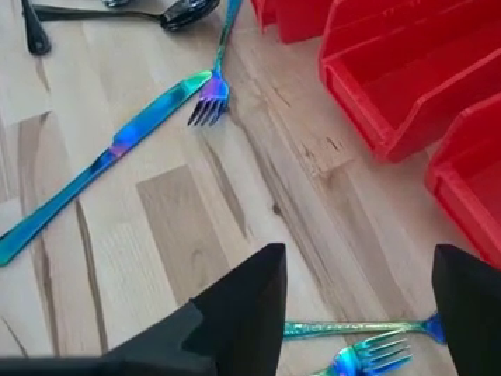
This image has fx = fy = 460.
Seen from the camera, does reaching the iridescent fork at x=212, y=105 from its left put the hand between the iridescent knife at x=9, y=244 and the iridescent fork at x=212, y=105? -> Yes.
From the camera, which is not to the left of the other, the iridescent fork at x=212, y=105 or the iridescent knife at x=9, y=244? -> The iridescent fork.
